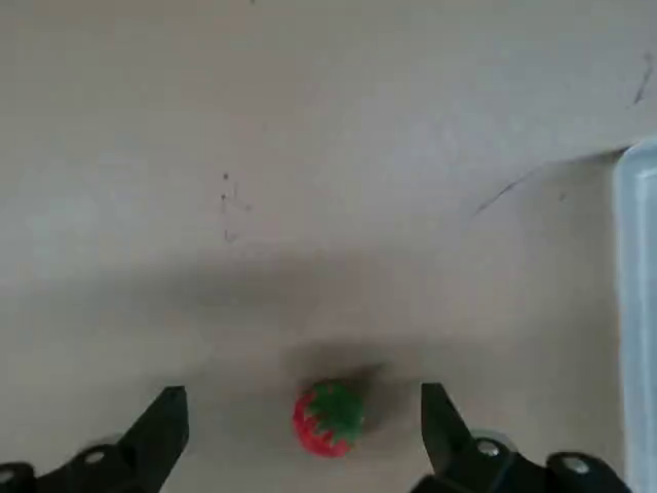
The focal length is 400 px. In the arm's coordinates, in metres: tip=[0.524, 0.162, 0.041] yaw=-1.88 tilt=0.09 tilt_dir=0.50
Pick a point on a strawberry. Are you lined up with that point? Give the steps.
Strawberry: at (330, 419)
Going straight down, the gripper lands at: (317, 357)
Offset right in the image ~ 0.007 m
Offset up in the image ~ -0.021 m
Image right, in the arm's axes = (cos(yaw), sin(yaw)) = (cos(-1.88), sin(-1.88)) = (-0.304, -0.953)
Image up, in the arm's axes = (-sin(yaw), cos(yaw)) = (0.953, -0.304)
Move = offset right * image right + offset up * image up = 0.007 * (-0.304, -0.953) + (-0.021) * (0.953, -0.304) = (-0.022, 0.000) m
Goal = tip + move = (0.524, 0.162) + (-0.022, 0.000) = (0.502, 0.162) m
Distance to move = sqrt((-0.022)**2 + 0.000**2) = 0.022 m
Lined up (within 0.02 m)? 0.022 >= 0.02, so no
